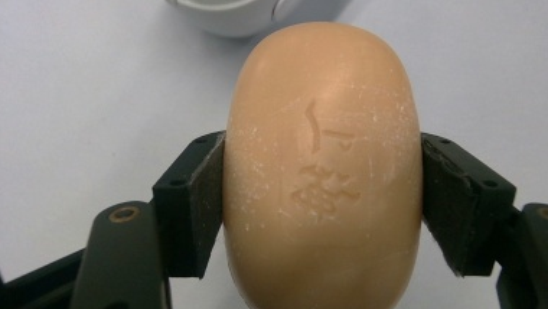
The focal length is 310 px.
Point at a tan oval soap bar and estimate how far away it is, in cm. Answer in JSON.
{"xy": [323, 176], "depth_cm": 7.9}
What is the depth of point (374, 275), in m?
0.082
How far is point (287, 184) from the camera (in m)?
0.080
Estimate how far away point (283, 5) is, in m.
0.155
